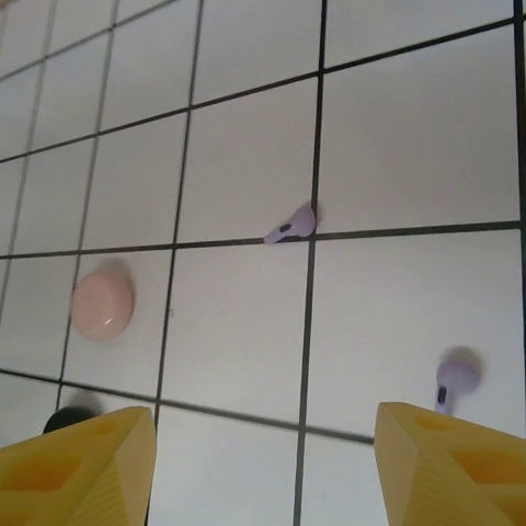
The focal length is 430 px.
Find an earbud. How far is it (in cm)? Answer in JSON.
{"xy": [456, 377], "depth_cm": 17.9}
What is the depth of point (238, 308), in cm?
25.4
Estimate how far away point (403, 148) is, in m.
0.219
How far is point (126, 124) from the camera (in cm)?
33.9
